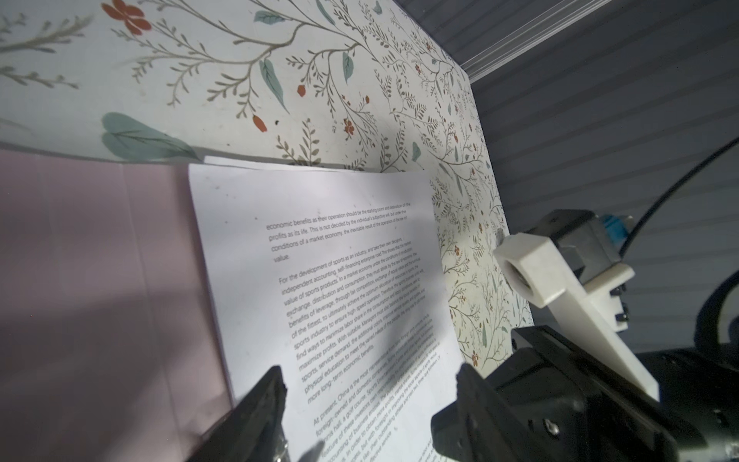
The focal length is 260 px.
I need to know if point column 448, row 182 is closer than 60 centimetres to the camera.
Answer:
Yep.
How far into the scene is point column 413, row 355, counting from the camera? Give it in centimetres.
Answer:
21.9 centimetres.
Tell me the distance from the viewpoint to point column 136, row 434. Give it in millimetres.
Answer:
89 millimetres.
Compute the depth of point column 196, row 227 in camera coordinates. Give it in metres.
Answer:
0.116 metres.
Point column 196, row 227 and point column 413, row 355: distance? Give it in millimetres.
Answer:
184 millimetres.
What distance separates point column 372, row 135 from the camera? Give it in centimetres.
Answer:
24.9 centimetres.
